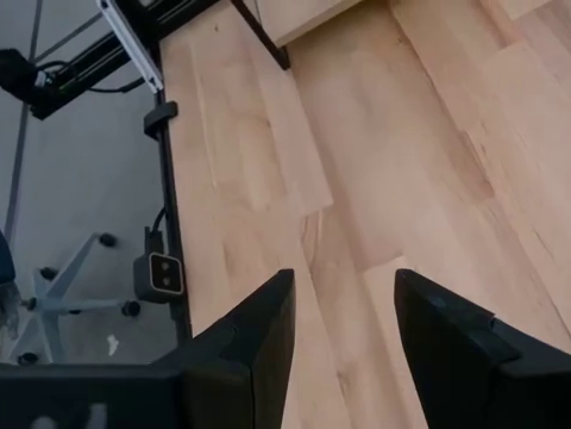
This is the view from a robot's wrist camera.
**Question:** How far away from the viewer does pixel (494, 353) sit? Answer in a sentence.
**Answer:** Judging by eye, pixel (494, 353) is 5.9 cm from the camera.

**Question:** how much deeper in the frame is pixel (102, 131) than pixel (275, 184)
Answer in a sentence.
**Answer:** Pixel (102, 131) is farther from the camera than pixel (275, 184) by 170.8 cm.

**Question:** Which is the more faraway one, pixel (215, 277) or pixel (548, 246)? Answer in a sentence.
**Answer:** Of pixel (215, 277) and pixel (548, 246), the one farther from the camera is pixel (215, 277).

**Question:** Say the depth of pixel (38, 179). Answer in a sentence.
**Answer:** Pixel (38, 179) has a depth from the camera of 229.3 cm.

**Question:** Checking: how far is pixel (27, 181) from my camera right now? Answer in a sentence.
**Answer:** Measured from the camera, pixel (27, 181) is 233.8 cm away.

